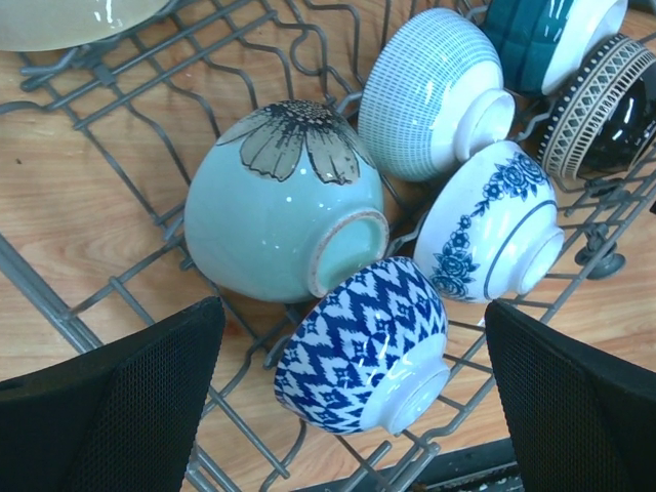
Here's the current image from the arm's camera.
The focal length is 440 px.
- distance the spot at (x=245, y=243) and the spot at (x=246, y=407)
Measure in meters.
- Approximately 0.136 meters.
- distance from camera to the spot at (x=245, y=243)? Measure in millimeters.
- Its depth is about 214 millimeters.
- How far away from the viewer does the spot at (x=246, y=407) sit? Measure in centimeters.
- I'd estimate 29.5 centimeters.
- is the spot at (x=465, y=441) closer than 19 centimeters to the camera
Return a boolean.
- False
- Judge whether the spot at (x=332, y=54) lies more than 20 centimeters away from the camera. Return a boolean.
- True
